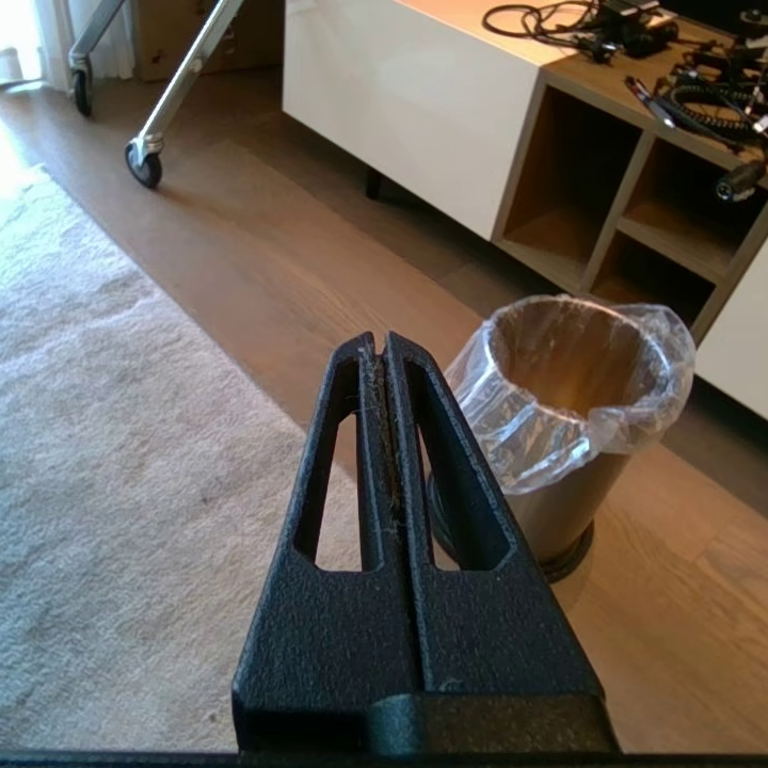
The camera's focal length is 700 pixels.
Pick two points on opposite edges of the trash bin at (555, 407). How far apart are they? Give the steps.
True size ≈ 20.0 cm
Edges: (465, 346), (629, 457)
Apparent size = √((629 − 465)² + (457 − 346)²) = 198 px
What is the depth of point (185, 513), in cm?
93.9
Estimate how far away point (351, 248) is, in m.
1.39
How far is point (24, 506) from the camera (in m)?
0.93
